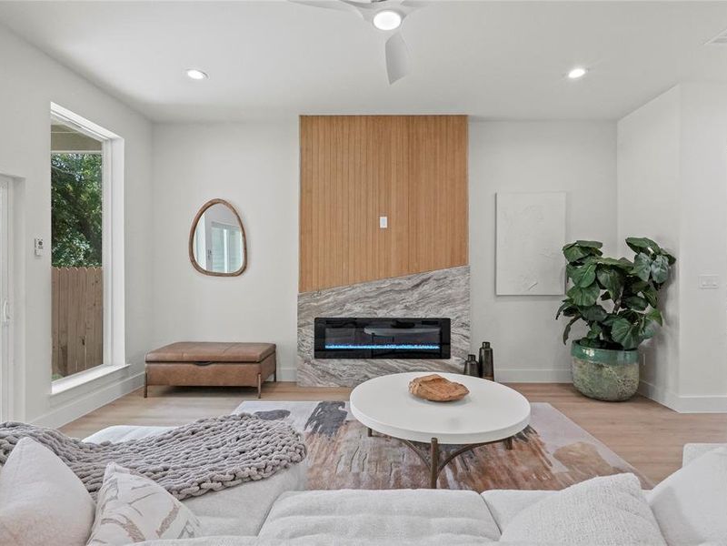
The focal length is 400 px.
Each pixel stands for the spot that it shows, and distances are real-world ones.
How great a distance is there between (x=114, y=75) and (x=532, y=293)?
435 cm

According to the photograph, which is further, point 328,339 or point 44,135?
point 328,339

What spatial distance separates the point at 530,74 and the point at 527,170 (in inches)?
49.8

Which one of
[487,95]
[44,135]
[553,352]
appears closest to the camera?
[44,135]

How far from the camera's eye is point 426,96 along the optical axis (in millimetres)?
3667

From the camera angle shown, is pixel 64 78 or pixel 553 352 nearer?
pixel 64 78

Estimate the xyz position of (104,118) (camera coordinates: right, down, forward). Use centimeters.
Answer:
(-232, -139, 371)

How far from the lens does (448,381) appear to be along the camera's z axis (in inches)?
97.0

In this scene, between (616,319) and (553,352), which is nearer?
(616,319)

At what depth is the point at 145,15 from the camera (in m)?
2.54

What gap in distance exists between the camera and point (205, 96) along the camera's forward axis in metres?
3.75

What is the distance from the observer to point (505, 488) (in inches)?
83.6

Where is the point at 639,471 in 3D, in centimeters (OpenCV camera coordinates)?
(163, 117, 230)

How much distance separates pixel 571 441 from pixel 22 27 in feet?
15.0

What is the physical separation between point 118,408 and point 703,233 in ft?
17.4

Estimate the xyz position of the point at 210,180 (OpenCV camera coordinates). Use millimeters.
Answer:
(-1666, -1008, 4459)

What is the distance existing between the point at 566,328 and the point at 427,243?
1633 millimetres

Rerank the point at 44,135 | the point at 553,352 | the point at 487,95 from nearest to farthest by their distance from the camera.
the point at 44,135, the point at 487,95, the point at 553,352

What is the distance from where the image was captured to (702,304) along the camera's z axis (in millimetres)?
3347

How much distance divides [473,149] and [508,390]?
109 inches

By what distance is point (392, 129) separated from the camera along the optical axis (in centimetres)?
414

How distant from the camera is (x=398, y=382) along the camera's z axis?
2.73m

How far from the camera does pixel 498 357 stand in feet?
14.1
